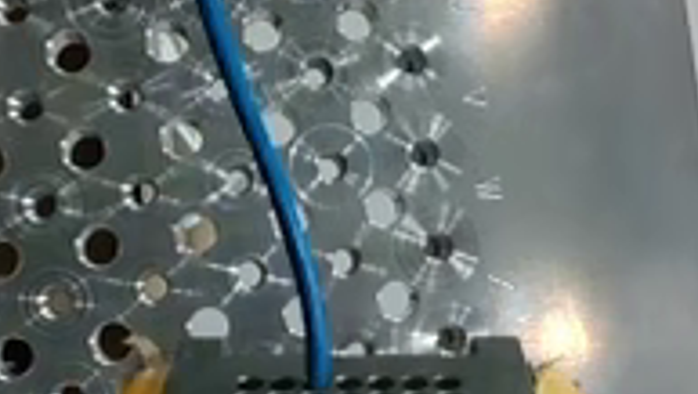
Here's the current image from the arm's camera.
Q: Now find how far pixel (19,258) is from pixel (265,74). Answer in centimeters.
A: 6.3
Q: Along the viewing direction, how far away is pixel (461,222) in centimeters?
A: 23.1
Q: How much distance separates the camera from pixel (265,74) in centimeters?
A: 22.8
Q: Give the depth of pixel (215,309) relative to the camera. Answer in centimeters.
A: 22.3
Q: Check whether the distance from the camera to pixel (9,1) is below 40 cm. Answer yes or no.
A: Yes.
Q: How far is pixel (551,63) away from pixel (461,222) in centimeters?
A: 4.0
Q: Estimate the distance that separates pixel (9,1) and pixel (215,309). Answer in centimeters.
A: 7.5
